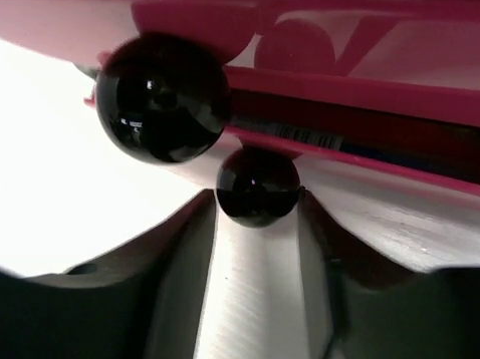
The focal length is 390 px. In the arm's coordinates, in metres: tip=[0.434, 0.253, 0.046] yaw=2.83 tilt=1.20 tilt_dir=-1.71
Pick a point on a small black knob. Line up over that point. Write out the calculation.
Small black knob: at (257, 183)
Spot straight below the gripper: (255, 200)
Offset right in the image: about 0.009 m
Offset up in the image: about 0.002 m
Image right, in the arm's axes = (cos(yaw), sin(yaw)) = (cos(2.83), sin(2.83)) = (-0.952, 0.307)
Image up, in the arm's axes = (-sin(yaw), cos(yaw)) = (-0.307, -0.952)
Move = offset right * image right + offset up * image up = 0.009 * (-0.952, 0.307) + 0.002 * (-0.307, -0.952) = (-0.009, 0.001) m
Goal = tip + move = (0.434, 0.253) + (-0.009, 0.001) = (0.425, 0.254) m
Distance to move = sqrt((-0.009)^2 + 0.001^2) = 0.009 m
Lined up already (within 0.02 m)? 0.009 < 0.02, so yes
